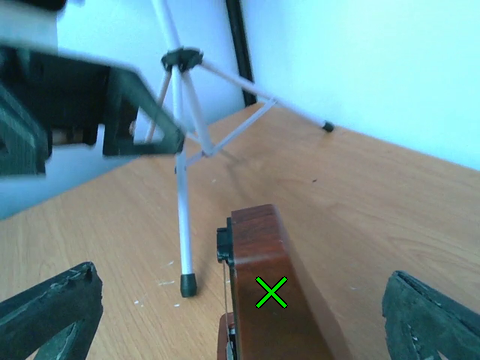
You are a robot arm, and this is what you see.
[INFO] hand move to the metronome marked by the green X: 0.5 inches to the right, 1.5 inches down, 1.1 inches forward
